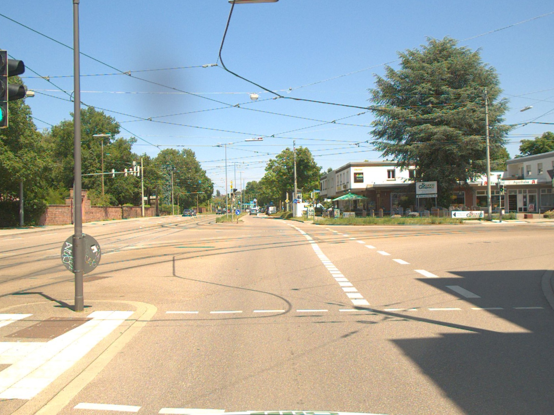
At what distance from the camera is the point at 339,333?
6949 millimetres

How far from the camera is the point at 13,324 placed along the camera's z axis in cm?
731

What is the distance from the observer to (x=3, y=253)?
21165 millimetres

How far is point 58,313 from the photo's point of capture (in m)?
8.13

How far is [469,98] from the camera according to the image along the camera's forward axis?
2304 inches

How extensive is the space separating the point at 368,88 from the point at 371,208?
12.8 metres

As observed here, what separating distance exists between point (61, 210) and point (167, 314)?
55547 millimetres

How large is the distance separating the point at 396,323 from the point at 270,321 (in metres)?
1.68

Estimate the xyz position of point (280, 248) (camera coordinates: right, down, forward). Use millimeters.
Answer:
(120, 1468, 20913)

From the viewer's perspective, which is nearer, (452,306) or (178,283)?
(452,306)

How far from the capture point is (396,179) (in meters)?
73.7

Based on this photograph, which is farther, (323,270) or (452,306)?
(323,270)

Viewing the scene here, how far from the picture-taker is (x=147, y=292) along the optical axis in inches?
411

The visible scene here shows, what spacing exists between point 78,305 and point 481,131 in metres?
56.8

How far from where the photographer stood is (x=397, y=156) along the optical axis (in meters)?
60.9

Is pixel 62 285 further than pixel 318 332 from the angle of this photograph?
Yes

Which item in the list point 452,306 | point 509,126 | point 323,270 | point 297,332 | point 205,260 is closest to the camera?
point 297,332

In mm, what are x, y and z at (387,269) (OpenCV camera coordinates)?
(2664, 1438, 13561)

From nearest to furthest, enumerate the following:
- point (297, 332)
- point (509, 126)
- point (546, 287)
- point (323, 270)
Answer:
point (297, 332), point (546, 287), point (323, 270), point (509, 126)

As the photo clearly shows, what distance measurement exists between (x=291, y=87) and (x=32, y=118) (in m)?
28.2

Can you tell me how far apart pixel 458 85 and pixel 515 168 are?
76.1 ft

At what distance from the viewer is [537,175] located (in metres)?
68.1

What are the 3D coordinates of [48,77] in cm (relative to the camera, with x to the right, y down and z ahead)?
(-704, -382, 1705)
